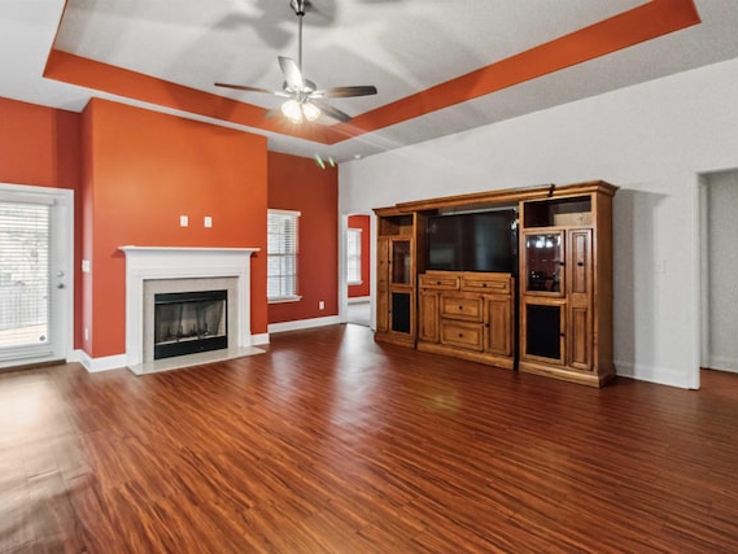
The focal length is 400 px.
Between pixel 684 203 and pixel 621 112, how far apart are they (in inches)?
45.4

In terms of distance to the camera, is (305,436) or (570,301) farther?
(570,301)

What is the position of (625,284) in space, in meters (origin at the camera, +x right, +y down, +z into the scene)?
(2.76, 0.08, 4.34)

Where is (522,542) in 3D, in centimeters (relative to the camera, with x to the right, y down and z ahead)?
(68, 118, 179)

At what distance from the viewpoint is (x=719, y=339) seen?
4.60 meters

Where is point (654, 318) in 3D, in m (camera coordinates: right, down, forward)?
(2.94, 0.43, 4.16)

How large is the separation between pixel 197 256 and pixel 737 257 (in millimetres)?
6351

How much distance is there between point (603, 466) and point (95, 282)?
16.6ft

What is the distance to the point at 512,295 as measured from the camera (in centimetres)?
467

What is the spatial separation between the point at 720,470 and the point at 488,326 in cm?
261

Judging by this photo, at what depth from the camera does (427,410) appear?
10.9ft

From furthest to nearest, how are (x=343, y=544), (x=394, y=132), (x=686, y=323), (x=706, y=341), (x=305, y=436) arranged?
(x=394, y=132) → (x=706, y=341) → (x=686, y=323) → (x=305, y=436) → (x=343, y=544)

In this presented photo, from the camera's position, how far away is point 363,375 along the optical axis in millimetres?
4356

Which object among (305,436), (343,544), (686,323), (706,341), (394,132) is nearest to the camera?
(343,544)

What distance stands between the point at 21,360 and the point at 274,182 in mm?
4145

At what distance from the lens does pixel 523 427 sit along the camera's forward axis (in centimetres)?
300

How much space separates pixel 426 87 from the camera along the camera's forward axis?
4858mm

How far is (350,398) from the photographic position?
3.61 meters

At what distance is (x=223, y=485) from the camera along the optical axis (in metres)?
2.25

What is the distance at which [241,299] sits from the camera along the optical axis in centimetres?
567

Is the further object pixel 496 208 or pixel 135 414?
pixel 496 208

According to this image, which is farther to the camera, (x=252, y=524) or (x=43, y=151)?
(x=43, y=151)

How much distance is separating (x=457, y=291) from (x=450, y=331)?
0.54 meters
